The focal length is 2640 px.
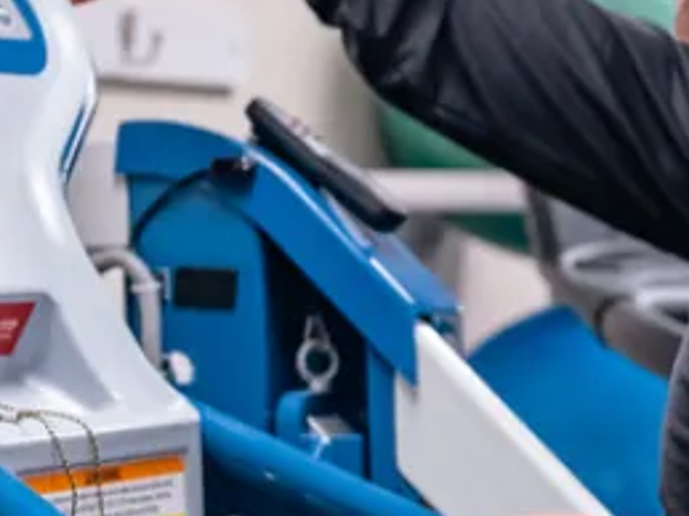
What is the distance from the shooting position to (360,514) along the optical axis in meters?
1.64

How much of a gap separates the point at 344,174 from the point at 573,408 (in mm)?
671

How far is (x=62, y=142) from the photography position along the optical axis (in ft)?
5.46

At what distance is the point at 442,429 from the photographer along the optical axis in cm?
199

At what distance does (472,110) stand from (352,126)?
69.8 inches

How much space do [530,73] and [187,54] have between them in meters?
1.44

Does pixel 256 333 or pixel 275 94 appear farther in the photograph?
pixel 275 94

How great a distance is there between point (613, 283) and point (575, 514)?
1.34m

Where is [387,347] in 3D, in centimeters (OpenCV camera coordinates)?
(3, 7, 200)

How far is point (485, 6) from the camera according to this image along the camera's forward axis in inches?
79.4

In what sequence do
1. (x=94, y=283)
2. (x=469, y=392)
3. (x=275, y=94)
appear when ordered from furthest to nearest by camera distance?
1. (x=275, y=94)
2. (x=469, y=392)
3. (x=94, y=283)

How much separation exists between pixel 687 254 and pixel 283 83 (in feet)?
5.23

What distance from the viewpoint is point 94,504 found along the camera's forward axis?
1539mm

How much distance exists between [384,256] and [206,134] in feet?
0.55

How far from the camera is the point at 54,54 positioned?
67.0 inches

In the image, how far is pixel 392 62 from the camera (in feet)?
6.60

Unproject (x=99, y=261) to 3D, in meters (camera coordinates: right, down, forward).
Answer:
(-0.18, 0.00, 1.95)

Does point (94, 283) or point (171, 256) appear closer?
point (94, 283)

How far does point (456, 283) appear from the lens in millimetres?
4124

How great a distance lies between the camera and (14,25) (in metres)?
1.70

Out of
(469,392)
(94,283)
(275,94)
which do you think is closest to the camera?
(94,283)

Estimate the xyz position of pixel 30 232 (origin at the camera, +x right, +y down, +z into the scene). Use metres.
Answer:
(-0.19, -0.02, 1.59)
